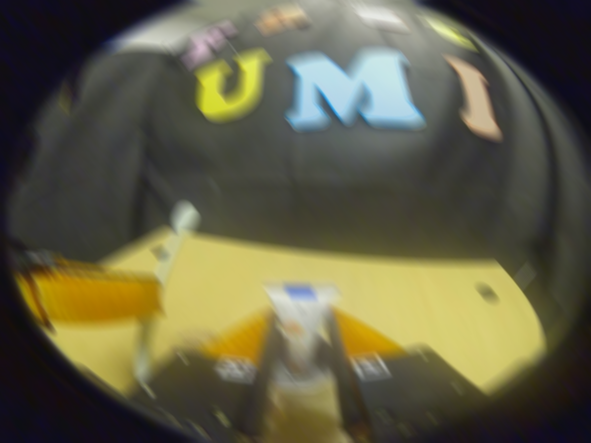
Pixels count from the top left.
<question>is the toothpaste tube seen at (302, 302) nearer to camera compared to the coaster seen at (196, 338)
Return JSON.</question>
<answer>{"answer": true}</answer>
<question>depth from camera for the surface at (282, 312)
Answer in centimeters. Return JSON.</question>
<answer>{"answer_cm": 11.7}</answer>
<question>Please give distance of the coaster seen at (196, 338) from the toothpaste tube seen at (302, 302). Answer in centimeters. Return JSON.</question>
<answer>{"answer_cm": 21.3}</answer>
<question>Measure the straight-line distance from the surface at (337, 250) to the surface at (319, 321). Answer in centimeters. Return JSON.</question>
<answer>{"answer_cm": 42.6}</answer>
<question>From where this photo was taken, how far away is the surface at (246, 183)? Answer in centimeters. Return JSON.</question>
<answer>{"answer_cm": 57.9}</answer>
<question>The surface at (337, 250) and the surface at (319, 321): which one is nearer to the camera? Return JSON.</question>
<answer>{"answer": "surface at (319, 321)"}</answer>
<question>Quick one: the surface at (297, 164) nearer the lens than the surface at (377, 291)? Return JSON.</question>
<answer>{"answer": false}</answer>
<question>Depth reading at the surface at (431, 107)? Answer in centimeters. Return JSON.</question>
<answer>{"answer_cm": 32.0}</answer>
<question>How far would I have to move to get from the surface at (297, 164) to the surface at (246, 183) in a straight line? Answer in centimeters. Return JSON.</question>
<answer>{"answer_cm": 17.3}</answer>
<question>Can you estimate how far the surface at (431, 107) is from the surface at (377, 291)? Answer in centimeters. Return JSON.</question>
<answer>{"answer_cm": 50.9}</answer>
